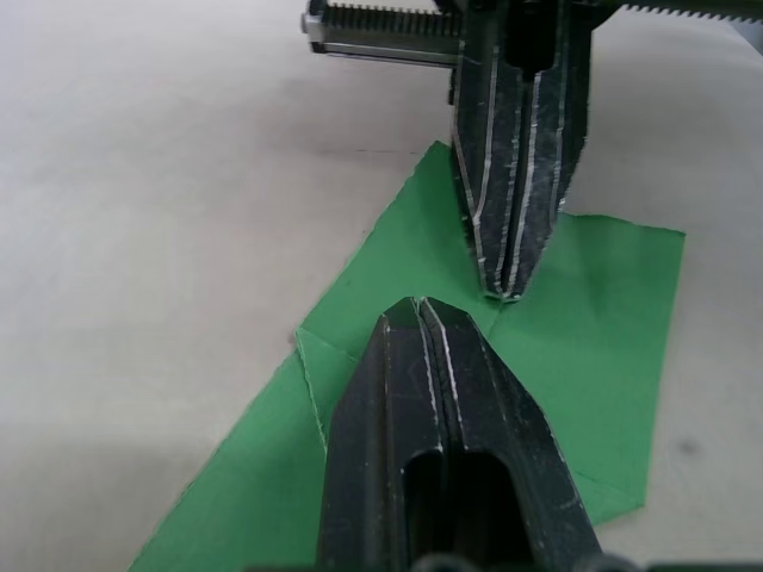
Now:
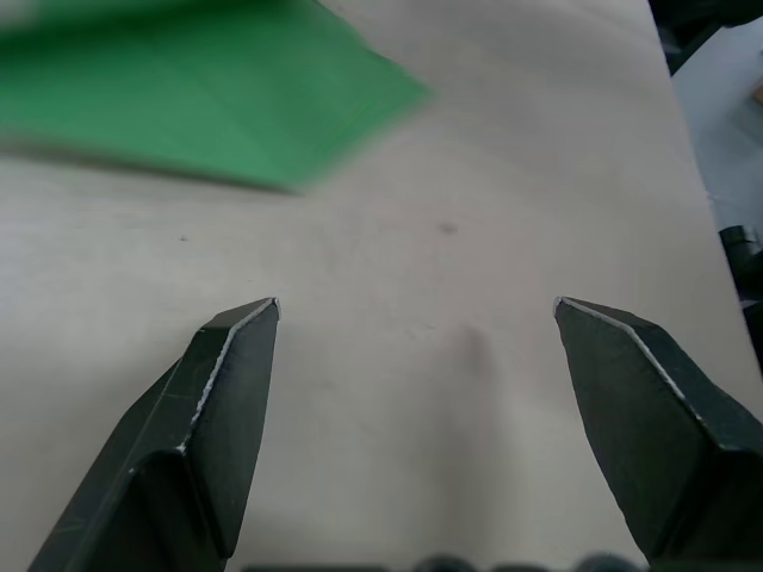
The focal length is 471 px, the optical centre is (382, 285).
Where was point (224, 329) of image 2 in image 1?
on the gripper
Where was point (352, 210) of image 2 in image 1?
hidden
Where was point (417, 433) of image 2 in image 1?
out of view
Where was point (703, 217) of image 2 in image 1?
out of view
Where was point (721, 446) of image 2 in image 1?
on the gripper
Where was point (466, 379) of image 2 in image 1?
out of view
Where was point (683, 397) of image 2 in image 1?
on the gripper
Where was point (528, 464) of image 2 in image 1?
out of view
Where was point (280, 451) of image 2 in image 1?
out of view
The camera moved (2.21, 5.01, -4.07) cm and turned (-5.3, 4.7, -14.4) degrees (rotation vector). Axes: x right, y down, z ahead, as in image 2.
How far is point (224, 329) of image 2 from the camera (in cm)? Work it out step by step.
Same point in image 1: it moves with the camera, so can't triangulate
Depth by eye ≈ 7.4 cm
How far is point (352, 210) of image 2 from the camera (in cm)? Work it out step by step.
Same point in image 1: hidden, so can't triangulate
Depth by eye ≈ 13.7 cm
